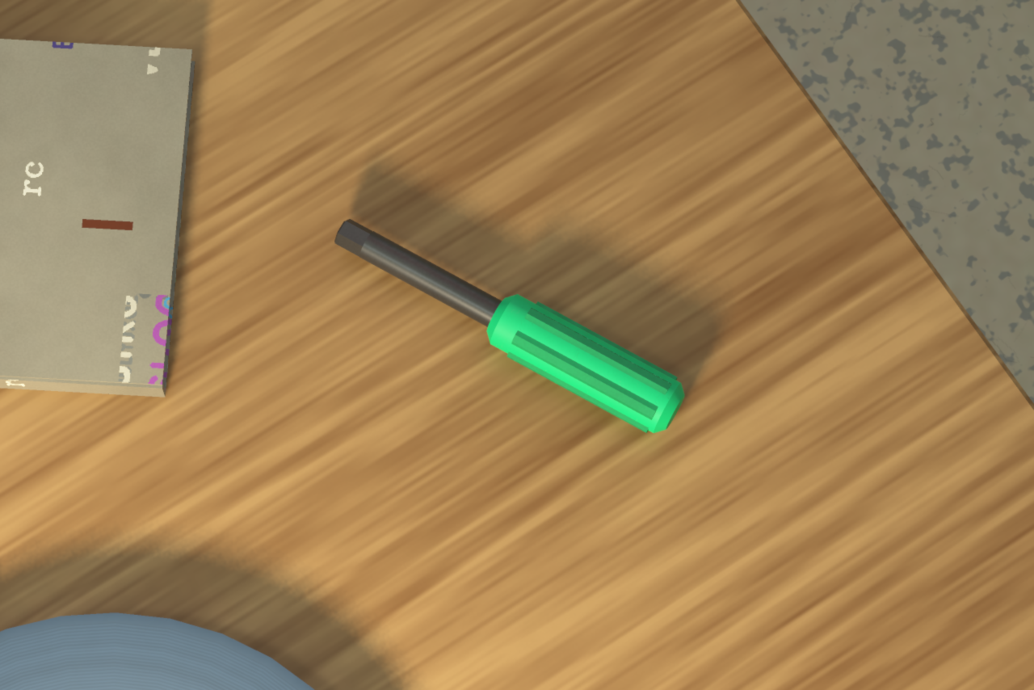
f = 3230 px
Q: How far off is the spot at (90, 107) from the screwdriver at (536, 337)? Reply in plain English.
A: Around 171 mm.
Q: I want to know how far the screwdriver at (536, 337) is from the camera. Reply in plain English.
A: Its depth is about 1059 mm.
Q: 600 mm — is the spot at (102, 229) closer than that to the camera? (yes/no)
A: no
